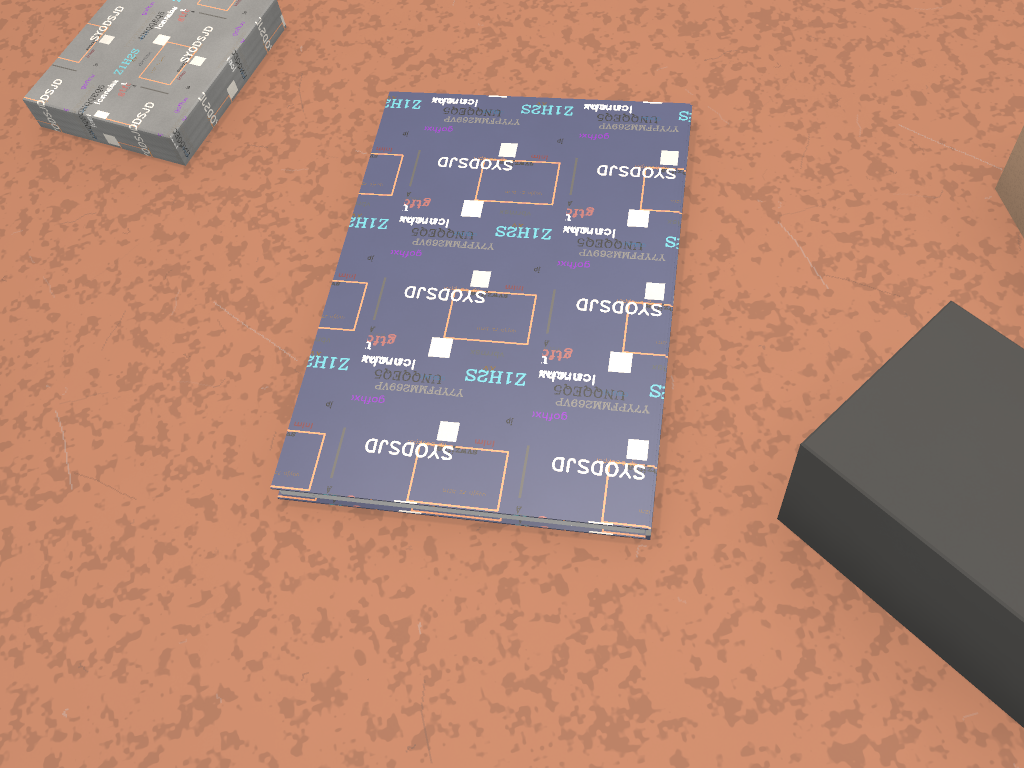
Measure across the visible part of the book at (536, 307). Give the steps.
True size: about 15.6 cm
Endpoints: (331, 287), (671, 321)
Size in the image = sqrt((671 - 331)^2 + (321 - 287)^2) = 342 px
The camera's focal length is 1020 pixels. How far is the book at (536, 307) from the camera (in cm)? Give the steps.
Depth = focal length * true size / size in the image = 1020 * 15.6 / 342 = 46.5 cm
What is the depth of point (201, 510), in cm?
43.4
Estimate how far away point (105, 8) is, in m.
0.577
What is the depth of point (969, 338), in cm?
36.4
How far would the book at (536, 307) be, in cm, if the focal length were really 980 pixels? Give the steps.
Depth = focal length * true size / size in the image = 980 * 15.6 / 342 = 44.7 cm
